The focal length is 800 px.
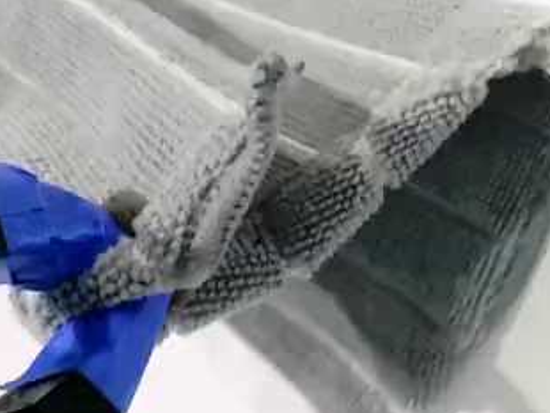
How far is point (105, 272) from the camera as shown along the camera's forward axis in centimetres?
12.2

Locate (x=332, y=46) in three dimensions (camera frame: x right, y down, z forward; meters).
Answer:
(0.015, -0.042, 0.210)

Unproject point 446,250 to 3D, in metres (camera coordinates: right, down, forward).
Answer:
(0.039, 0.010, 0.186)

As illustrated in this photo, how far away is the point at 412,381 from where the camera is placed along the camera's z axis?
19.7 centimetres

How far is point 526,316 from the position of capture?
184mm

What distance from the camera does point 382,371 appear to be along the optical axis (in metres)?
0.204

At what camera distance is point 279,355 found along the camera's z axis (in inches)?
9.63

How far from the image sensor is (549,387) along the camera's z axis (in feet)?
0.596

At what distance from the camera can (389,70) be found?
0.197 meters

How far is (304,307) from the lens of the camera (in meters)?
0.226

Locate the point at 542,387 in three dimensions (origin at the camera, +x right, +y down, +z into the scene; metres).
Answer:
(0.059, 0.040, 0.183)

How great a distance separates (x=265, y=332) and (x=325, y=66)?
3.37 inches

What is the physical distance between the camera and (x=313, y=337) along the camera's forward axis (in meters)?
0.228
